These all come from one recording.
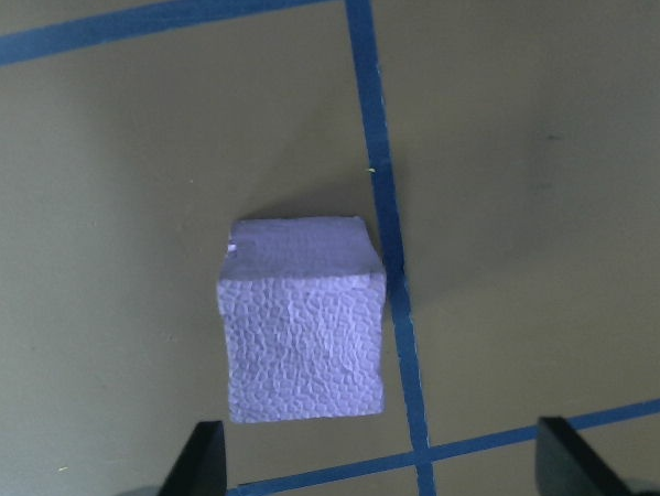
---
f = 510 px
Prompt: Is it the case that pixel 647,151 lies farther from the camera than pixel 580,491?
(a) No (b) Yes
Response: b

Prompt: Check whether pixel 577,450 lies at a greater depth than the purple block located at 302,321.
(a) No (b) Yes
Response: a

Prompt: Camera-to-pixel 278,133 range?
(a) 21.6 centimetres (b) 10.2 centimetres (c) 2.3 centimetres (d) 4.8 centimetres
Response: a

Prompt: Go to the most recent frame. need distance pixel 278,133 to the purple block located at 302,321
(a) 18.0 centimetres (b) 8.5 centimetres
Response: b

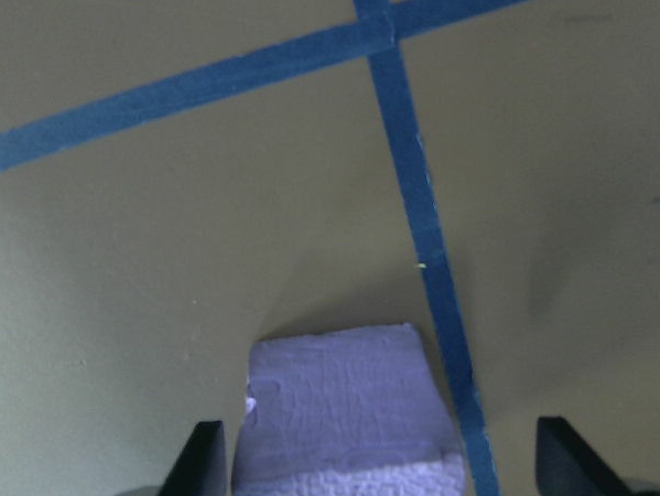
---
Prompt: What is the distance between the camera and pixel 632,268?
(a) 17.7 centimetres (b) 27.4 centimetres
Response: a

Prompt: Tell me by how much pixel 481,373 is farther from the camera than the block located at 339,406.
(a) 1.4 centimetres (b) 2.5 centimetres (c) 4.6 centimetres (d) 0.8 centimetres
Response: c

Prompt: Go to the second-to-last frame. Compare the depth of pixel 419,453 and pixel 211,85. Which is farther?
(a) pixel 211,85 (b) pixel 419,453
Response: b

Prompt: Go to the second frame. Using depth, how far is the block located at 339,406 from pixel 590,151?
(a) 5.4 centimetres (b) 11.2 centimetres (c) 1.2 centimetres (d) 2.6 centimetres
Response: b

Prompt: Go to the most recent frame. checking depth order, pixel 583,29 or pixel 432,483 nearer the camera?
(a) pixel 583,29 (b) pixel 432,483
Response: b

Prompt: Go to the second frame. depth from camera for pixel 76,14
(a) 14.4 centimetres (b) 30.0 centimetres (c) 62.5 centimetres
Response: a

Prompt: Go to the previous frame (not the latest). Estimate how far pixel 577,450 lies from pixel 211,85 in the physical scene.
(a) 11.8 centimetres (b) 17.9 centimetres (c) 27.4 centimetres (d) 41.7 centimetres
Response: b

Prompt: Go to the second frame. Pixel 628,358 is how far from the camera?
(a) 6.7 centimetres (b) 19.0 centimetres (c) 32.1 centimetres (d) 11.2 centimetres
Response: b

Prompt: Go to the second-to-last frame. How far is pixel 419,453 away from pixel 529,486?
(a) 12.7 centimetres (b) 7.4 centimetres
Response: b

